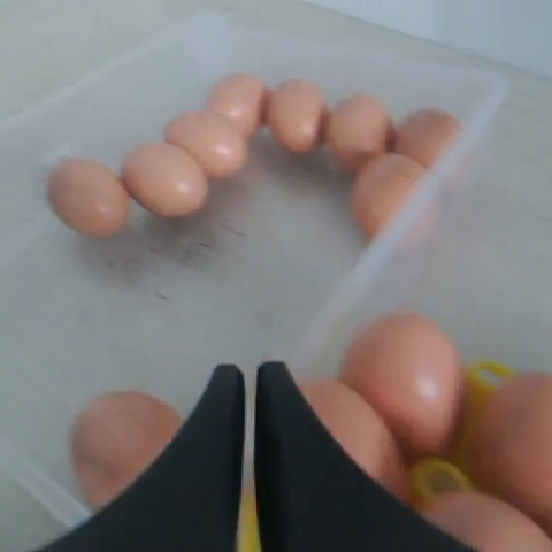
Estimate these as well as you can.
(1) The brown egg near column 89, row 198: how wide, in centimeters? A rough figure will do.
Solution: 5 centimeters.
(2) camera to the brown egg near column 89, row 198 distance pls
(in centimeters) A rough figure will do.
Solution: 32 centimeters.
